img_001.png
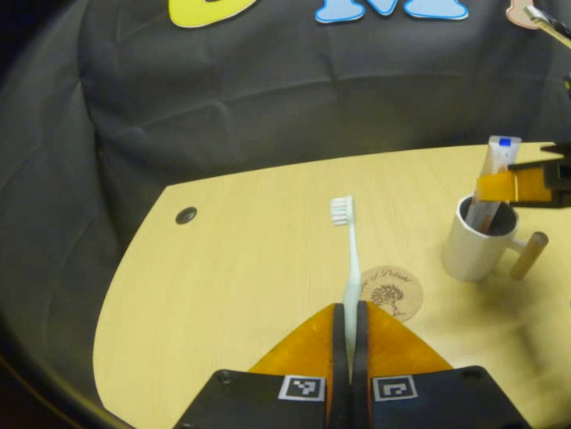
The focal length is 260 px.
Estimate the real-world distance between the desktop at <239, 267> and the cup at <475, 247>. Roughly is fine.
Around 0.34 m.

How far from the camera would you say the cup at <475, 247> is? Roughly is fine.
Around 0.21 m.

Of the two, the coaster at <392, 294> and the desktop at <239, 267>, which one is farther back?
The desktop.

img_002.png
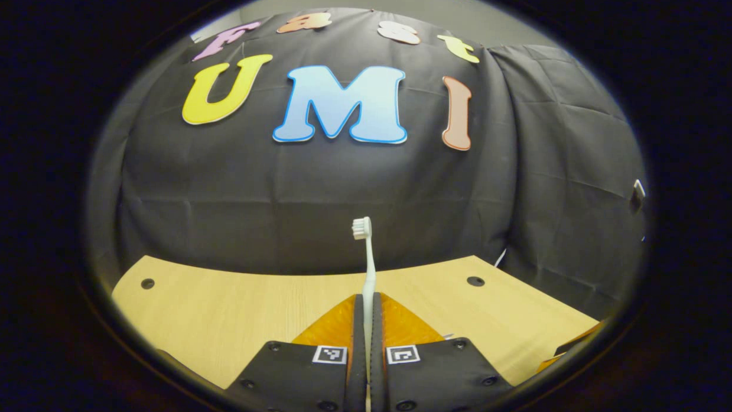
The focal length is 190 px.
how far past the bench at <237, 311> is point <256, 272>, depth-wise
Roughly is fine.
Around 0.24 m.

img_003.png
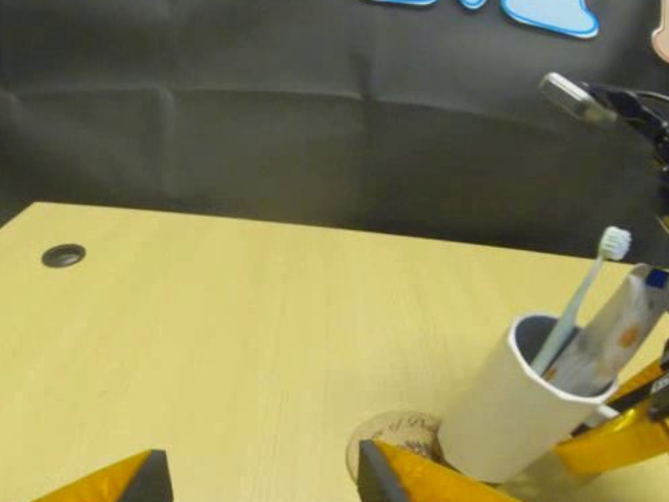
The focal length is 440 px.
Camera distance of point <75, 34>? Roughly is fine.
Around 0.54 m.

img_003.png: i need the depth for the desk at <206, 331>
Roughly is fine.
Around 0.38 m.

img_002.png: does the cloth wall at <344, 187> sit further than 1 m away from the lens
No.

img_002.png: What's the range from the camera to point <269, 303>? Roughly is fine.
Around 0.30 m.

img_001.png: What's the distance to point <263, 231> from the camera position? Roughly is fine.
Around 0.46 m.

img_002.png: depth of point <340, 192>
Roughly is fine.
Around 0.56 m.

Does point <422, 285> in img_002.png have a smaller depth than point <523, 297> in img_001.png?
No.

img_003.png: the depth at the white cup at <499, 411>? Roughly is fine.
Around 0.23 m.

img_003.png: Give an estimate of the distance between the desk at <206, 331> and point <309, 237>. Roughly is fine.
Around 0.25 m.

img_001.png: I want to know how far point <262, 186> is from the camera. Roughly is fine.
Around 0.57 m.

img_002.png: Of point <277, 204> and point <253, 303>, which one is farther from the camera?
Point <277, 204>.

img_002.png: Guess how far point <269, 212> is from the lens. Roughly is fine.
Around 0.50 m.

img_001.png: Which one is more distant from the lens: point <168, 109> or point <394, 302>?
Point <168, 109>.

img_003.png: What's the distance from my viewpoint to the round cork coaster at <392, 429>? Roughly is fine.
Around 0.31 m.

